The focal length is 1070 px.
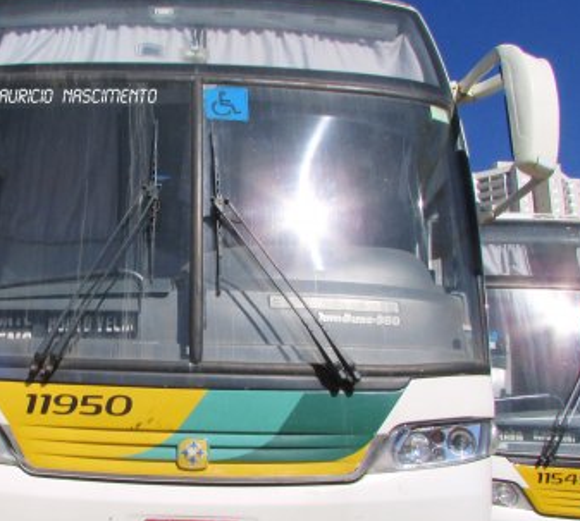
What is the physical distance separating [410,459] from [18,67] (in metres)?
2.61

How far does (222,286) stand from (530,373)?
13.4 feet

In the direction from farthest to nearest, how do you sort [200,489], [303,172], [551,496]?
[551,496]
[303,172]
[200,489]

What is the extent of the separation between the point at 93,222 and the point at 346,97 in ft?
4.47

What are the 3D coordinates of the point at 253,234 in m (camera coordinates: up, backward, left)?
(0.11, -4.79, 0.16)

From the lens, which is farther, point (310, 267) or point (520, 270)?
point (520, 270)

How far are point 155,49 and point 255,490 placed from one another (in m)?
2.25

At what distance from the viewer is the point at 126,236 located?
4749 millimetres

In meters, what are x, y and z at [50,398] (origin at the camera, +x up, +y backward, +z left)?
(-0.56, -4.33, 0.97)

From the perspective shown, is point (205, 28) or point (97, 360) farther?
point (205, 28)

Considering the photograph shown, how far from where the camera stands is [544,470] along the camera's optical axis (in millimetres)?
7427

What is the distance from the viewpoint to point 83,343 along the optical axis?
447 cm

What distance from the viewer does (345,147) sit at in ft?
16.9

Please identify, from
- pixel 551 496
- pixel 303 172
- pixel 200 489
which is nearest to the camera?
pixel 200 489

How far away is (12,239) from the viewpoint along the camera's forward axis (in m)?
4.86

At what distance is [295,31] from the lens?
552cm

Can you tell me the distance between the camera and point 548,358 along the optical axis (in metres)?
8.11

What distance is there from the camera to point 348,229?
16.4 feet

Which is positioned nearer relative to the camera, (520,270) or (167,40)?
(167,40)

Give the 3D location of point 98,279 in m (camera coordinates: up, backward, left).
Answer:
(-0.08, -4.64, 0.83)

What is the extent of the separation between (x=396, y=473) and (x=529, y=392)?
3.80 m

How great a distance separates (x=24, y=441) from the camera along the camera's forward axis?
428 centimetres

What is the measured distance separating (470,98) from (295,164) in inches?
43.5
